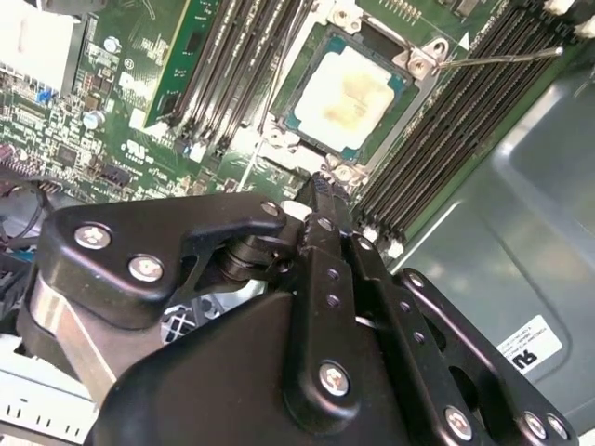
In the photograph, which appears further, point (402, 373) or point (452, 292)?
point (452, 292)

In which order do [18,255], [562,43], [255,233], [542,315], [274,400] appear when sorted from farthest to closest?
[18,255]
[562,43]
[542,315]
[255,233]
[274,400]

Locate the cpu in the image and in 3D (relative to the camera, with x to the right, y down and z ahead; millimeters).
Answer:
(349, 88), at (28, -69, 192)

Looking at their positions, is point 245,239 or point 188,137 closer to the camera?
point 245,239

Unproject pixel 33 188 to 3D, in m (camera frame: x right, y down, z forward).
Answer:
(-0.163, -0.021, 0.228)

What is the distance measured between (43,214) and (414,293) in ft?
0.81

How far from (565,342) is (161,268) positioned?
0.14 meters

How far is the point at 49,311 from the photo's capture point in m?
0.07

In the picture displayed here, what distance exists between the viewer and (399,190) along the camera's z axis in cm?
22.8

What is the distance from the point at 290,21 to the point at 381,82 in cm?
5.5

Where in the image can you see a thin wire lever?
(500,59)

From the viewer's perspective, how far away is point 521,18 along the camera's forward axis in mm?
176

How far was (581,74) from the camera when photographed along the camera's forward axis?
0.18 meters

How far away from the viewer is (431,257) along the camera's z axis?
22.5 cm

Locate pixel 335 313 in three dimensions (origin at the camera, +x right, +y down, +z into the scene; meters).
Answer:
(0.008, 0.020, 0.078)

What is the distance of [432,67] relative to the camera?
0.19 m

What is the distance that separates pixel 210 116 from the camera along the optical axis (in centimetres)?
20.8

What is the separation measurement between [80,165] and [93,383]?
0.678 feet

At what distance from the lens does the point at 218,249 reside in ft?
0.36
